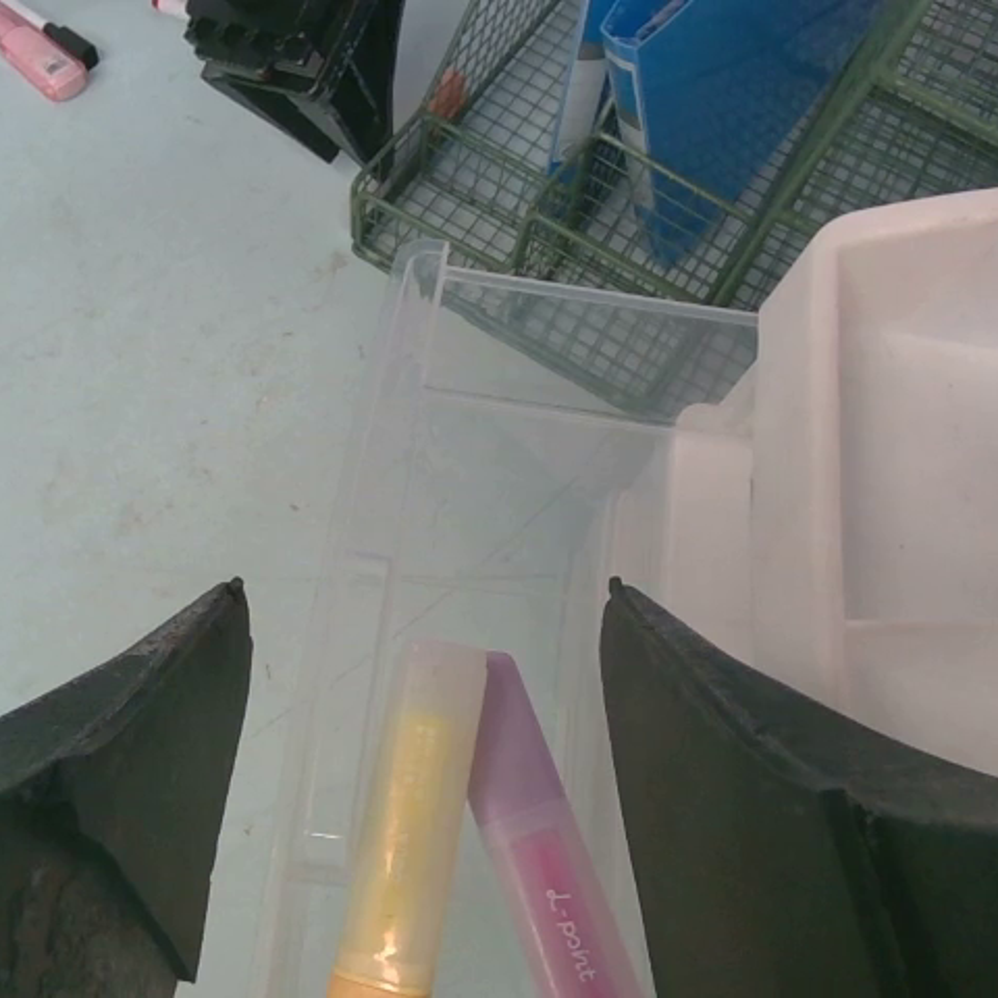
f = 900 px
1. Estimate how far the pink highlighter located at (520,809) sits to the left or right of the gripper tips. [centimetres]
right 2.3 centimetres
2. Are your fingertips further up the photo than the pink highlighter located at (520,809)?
yes
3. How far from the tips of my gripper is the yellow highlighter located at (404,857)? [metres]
about 0.085 metres
